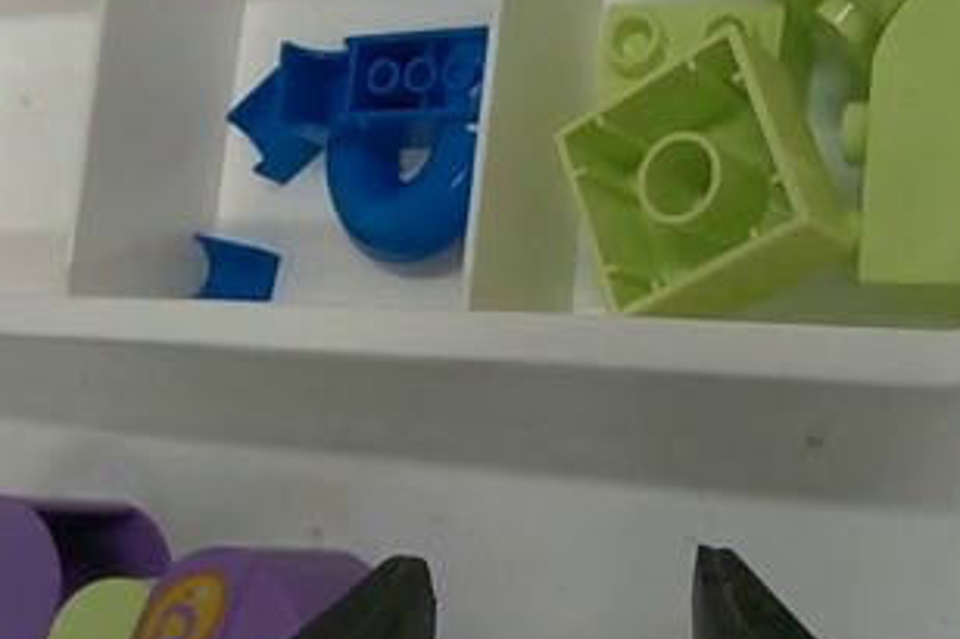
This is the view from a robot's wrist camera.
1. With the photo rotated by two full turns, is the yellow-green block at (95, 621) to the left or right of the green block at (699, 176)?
Left
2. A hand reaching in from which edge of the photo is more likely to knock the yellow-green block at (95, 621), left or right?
Left
